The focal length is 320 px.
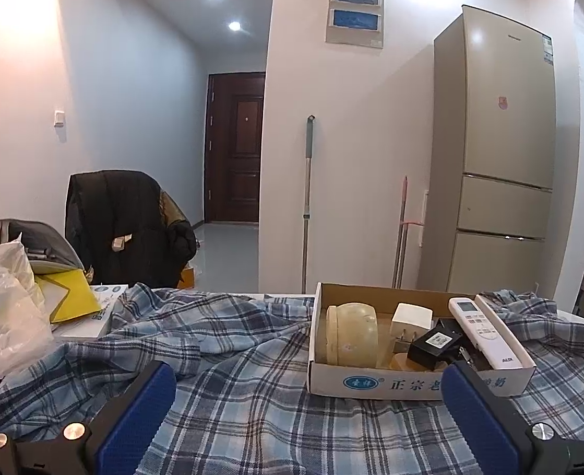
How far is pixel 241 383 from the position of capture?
11.31 inches

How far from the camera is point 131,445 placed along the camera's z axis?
6.7cm

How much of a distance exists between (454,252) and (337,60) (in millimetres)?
1184

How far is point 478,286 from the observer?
1302mm

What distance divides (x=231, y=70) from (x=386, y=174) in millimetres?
3358

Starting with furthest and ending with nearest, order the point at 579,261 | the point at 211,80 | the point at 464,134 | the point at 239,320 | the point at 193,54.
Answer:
the point at 211,80 > the point at 193,54 > the point at 579,261 > the point at 464,134 > the point at 239,320

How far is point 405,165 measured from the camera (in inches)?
65.69

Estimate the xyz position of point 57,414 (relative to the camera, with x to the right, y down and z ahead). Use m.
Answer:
(-0.212, 0.147, 0.194)

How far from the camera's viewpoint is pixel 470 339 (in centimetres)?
30.6

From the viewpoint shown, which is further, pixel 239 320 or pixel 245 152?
pixel 245 152

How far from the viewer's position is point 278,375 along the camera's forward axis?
30.6 cm

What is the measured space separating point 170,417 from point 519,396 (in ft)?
1.148

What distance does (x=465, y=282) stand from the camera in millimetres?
1307

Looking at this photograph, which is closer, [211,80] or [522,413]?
[522,413]

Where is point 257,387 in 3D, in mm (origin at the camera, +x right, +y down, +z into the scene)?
(-34, 140, 277)

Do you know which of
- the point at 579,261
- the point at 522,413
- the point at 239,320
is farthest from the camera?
the point at 579,261

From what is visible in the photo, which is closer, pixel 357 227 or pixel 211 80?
pixel 357 227

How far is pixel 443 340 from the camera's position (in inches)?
11.81

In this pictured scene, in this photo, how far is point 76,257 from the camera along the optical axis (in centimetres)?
46.8

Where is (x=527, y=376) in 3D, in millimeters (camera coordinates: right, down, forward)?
(242, 137, 241)

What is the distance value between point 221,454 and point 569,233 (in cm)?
187.9

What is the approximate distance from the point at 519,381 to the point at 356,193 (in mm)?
1538

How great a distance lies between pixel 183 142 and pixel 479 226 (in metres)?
3.368
